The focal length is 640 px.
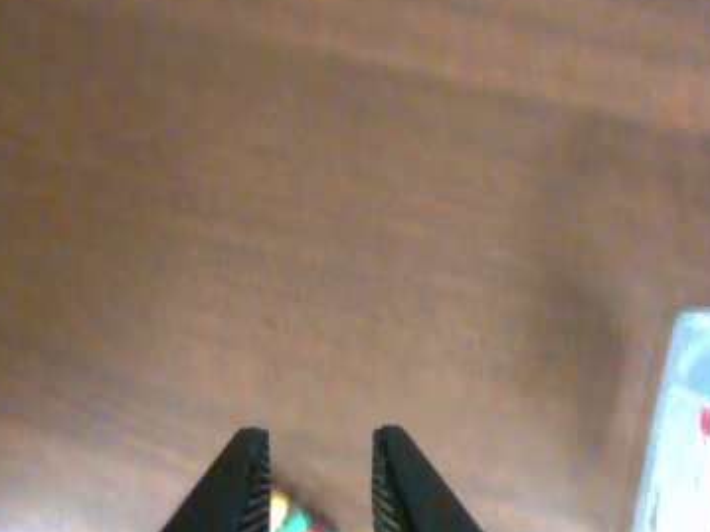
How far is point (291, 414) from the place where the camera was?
396mm

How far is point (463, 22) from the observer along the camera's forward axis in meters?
0.393

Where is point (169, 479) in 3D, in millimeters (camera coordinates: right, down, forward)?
(-116, 132, 400)

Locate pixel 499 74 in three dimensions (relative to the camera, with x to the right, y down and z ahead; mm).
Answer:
(88, -118, 391)

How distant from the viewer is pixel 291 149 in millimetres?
398

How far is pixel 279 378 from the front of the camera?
1.301ft

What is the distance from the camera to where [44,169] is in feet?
1.340

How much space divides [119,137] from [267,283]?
136 millimetres

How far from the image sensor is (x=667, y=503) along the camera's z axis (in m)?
0.333

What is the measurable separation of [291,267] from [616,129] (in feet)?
0.697

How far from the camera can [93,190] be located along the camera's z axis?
1.332 ft

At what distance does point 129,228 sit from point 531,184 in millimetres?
251

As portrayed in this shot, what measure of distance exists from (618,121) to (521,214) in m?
0.080

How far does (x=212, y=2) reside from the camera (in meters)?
0.403

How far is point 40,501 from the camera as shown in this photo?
0.405 metres

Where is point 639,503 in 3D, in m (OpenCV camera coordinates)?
(0.162, 0.135, 0.379)

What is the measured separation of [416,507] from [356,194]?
0.333 m

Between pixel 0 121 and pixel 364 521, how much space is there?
1.137 ft
